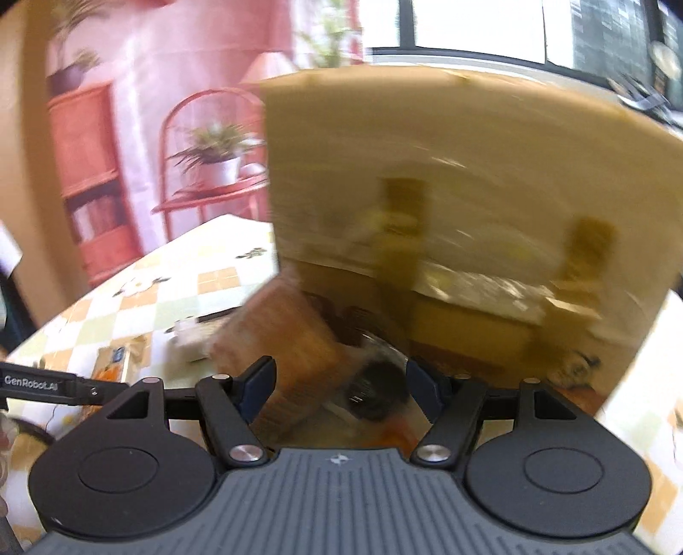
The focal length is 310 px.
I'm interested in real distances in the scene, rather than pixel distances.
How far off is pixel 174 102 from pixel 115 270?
0.576 meters

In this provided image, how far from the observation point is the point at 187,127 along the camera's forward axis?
34.08 inches

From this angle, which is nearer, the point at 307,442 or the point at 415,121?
the point at 415,121

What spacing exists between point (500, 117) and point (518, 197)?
0.044 meters

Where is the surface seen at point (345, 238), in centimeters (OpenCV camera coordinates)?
(0.5, -3.0, 21.6)

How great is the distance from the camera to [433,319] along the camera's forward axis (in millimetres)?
210

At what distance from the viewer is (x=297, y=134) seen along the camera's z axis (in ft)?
0.642

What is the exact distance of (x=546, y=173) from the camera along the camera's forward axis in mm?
132

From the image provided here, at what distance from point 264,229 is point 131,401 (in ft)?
1.646

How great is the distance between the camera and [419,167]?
0.167 m

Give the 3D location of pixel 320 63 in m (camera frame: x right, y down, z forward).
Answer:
(-0.072, -0.892, 1.081)

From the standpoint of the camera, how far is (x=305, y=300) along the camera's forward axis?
21.6 cm

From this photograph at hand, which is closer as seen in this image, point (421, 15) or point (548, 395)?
point (548, 395)

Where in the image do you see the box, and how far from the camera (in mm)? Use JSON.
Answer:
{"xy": [470, 171], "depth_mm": 153}

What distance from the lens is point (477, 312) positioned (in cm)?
18.8

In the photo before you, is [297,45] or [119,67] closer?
[119,67]

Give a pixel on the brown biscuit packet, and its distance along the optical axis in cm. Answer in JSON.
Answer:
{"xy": [290, 333], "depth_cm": 19.3}

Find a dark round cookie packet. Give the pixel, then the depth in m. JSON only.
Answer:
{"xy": [376, 384], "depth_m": 0.225}

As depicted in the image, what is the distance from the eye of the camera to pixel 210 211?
1.053 metres

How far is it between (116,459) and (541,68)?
1.932 metres
